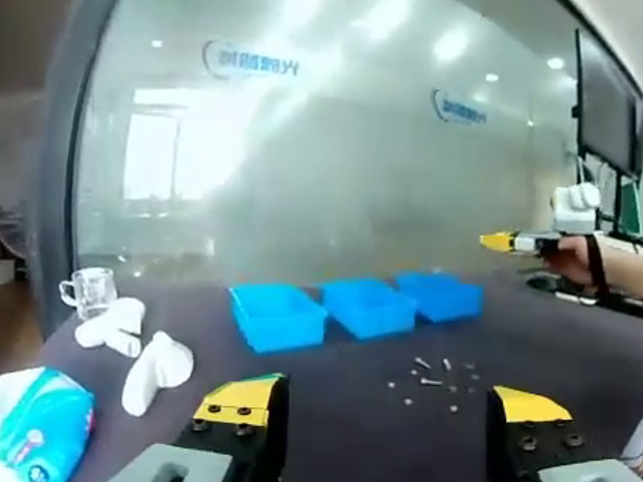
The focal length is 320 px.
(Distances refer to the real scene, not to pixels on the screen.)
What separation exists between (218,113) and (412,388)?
64.9 centimetres

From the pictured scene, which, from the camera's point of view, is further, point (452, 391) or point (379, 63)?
point (379, 63)

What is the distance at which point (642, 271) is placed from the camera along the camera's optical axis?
262mm

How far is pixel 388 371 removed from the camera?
379mm

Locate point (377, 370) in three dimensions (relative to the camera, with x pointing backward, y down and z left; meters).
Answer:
(-0.386, 0.165, -0.067)

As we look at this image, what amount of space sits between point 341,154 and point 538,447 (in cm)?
76.6

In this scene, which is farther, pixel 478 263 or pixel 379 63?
pixel 478 263

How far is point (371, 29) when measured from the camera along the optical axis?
74.1 centimetres

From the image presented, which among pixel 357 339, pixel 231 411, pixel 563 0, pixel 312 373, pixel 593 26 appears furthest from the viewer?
pixel 593 26

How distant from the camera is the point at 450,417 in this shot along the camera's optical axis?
27.5 cm

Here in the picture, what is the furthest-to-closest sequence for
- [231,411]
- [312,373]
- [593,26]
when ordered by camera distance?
[593,26] → [312,373] → [231,411]

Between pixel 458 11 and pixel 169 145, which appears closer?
pixel 169 145

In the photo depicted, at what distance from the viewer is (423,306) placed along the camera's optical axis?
1.873 ft

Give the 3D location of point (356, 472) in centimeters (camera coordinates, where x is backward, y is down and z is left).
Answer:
(-21.2, 18.6, -1.8)

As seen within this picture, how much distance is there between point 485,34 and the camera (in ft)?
2.894

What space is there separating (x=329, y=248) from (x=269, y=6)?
0.636 metres

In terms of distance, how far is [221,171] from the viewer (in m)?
0.683

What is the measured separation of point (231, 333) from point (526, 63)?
1.385 meters

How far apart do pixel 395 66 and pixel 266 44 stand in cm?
36.0

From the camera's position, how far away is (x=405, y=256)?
34.80 inches

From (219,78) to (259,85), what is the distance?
0.316 feet

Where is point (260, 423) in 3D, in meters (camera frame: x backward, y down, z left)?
(-0.083, 0.053, 0.020)

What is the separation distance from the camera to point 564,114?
1.113 metres
